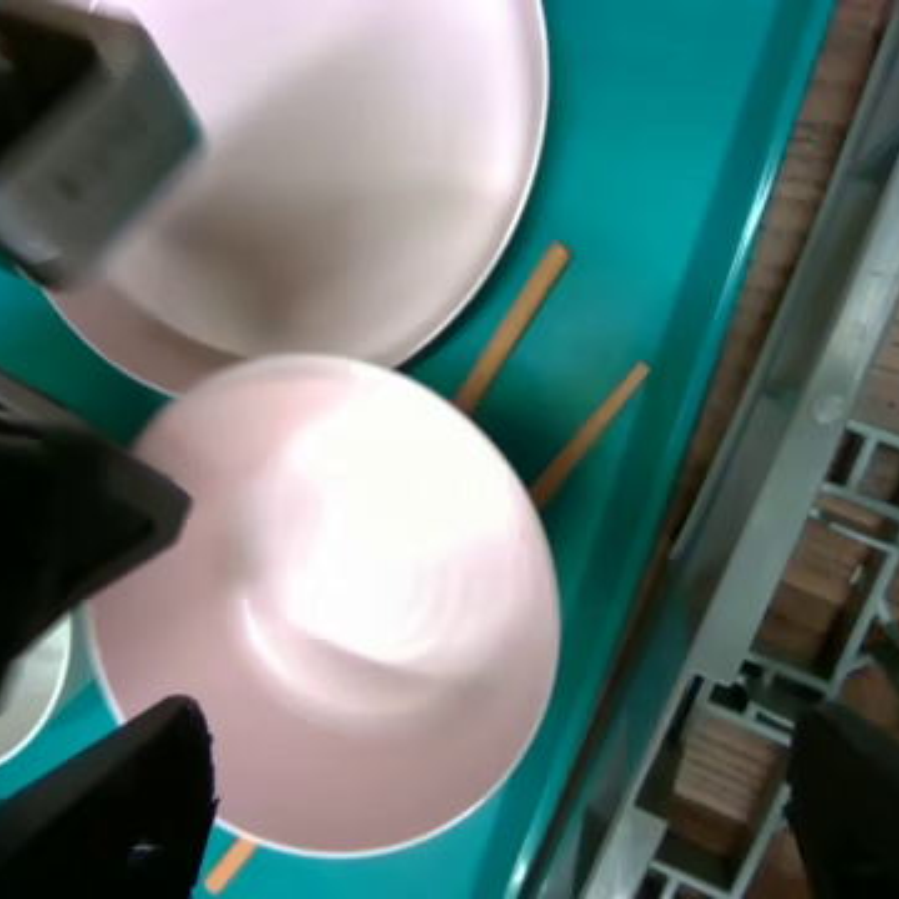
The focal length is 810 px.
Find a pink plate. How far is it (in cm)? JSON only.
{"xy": [343, 610], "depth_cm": 23.8}
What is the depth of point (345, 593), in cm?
23.7
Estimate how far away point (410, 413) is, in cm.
19.8
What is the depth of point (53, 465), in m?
0.127
